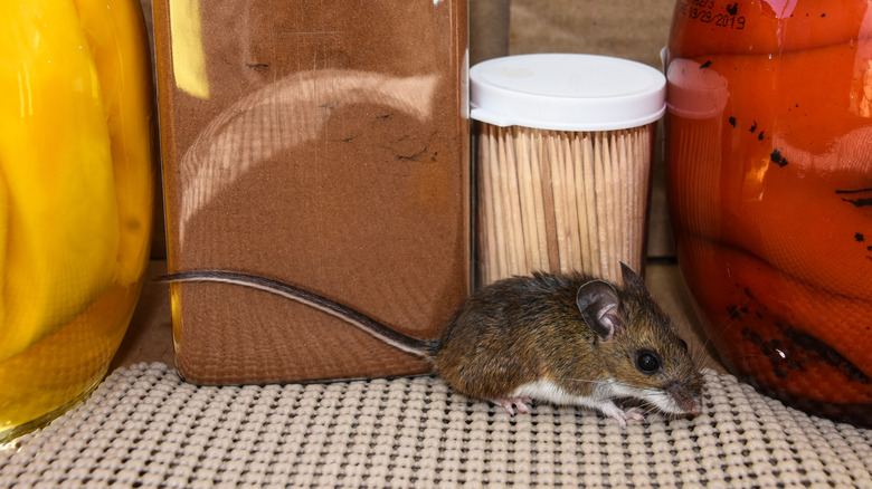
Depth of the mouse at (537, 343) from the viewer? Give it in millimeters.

338 millimeters

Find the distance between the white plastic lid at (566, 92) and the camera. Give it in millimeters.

338 millimeters

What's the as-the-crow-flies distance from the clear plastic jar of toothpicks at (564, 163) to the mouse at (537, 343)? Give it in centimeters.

5.0 centimeters

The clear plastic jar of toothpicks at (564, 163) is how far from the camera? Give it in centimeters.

34.2 centimeters

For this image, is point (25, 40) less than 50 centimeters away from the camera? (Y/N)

Y

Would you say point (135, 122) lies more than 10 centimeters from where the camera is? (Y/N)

Y

